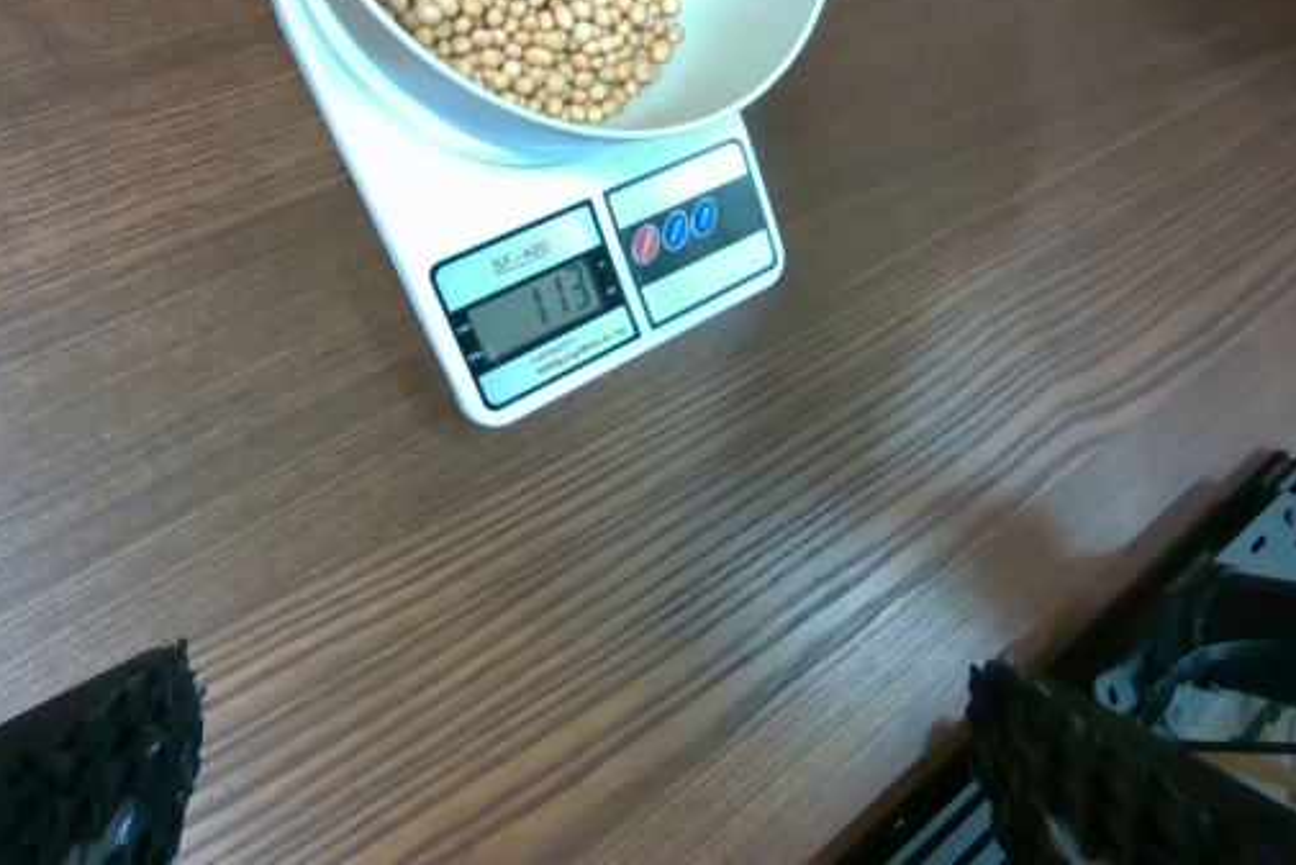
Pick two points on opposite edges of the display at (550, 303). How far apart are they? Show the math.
True size: about 4.8 cm
Opposite edges: (479, 338), (595, 283)
Size in pixels = sqrt((595 - 479)^2 + (338 - 283)^2) = 128 px
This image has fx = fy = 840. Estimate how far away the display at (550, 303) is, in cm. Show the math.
Depth = focal length * true size / size in pixels = 840 * 4.8 / 128 = 31.5 cm
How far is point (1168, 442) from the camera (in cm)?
47.7
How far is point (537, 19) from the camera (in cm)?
25.3
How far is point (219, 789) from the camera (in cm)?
26.9
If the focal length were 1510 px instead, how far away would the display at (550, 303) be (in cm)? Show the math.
Depth = focal length * true size / size in pixels = 1510 * 4.8 / 128 = 56.6 cm
